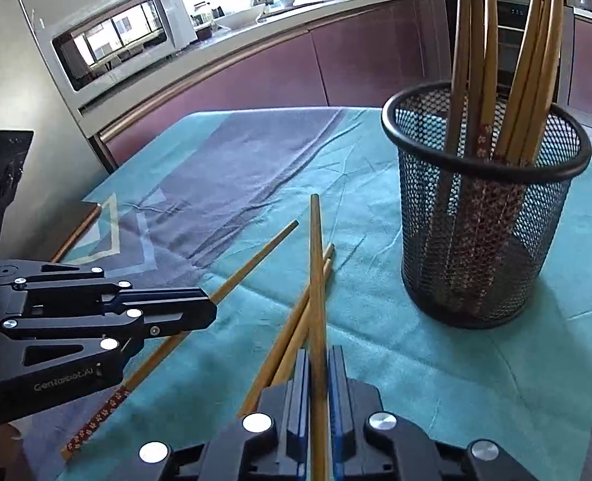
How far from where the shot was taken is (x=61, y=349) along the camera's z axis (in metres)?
0.097

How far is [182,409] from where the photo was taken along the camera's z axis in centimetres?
15.7

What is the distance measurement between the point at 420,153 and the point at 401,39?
1768mm

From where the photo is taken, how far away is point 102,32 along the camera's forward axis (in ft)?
1.980

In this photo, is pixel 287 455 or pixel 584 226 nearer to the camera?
pixel 287 455

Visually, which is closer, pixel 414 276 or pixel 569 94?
pixel 414 276

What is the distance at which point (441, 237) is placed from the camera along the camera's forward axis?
12.7cm

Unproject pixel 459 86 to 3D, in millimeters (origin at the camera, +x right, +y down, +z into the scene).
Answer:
(77, -77, 134)

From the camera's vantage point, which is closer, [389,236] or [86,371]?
[86,371]

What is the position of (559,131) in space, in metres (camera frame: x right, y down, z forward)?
(0.117, -0.054, 0.109)

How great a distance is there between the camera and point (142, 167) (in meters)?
0.410

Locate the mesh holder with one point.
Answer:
(484, 239)

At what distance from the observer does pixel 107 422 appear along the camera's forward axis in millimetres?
160

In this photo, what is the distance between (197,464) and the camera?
0.066 m

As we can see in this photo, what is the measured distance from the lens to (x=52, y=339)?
0.103 m

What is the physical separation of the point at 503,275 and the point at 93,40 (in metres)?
0.924

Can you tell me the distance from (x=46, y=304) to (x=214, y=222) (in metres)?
0.155

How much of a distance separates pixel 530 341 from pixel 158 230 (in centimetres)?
29.6
